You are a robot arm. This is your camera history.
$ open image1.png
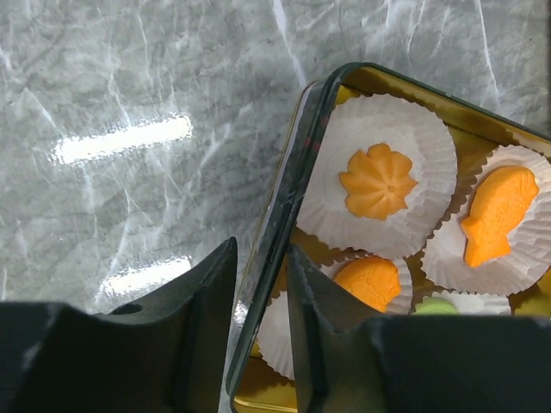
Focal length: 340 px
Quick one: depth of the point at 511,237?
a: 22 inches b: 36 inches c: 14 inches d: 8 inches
d
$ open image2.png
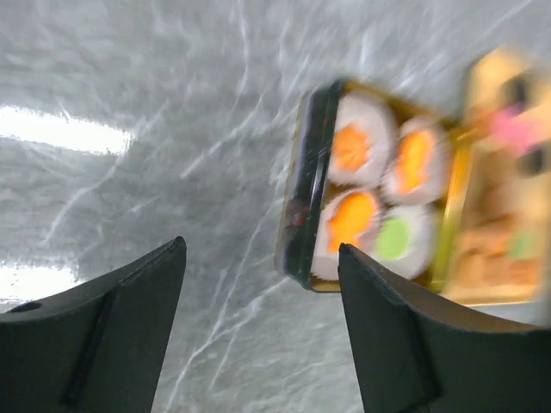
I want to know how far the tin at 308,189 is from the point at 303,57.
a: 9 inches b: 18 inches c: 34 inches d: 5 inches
d
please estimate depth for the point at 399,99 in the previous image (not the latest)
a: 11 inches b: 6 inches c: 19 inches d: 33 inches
b
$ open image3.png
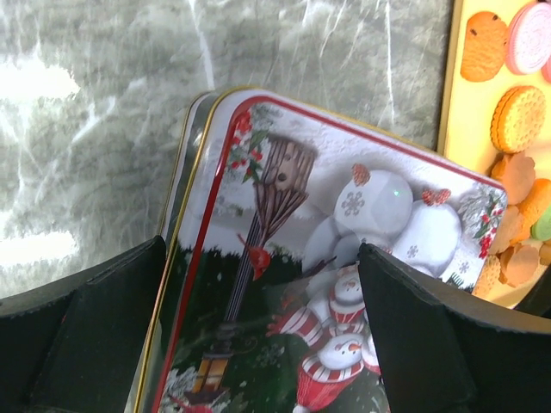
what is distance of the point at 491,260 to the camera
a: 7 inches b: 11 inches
b
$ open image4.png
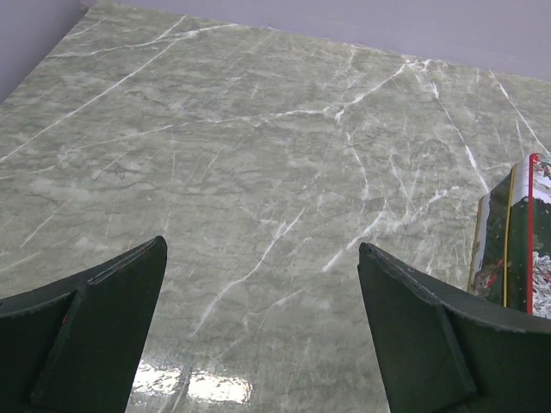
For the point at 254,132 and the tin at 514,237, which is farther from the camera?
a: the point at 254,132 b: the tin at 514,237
a
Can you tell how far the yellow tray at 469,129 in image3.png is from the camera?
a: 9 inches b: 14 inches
a
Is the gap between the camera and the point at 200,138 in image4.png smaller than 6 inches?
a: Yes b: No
b
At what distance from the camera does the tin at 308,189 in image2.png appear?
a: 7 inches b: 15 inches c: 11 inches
c
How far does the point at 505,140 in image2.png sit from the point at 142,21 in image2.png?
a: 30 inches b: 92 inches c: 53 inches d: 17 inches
d
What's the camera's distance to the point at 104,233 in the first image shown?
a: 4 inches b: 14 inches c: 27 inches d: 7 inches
d
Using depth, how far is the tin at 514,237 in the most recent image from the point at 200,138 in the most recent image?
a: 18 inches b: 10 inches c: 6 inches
b
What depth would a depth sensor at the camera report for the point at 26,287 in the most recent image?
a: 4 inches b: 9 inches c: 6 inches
b
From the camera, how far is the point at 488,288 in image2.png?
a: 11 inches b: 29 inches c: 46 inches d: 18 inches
d
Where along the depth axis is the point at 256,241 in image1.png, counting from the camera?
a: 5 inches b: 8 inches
b
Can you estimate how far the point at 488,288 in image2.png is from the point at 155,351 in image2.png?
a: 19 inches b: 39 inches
a
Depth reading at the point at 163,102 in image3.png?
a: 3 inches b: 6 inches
b
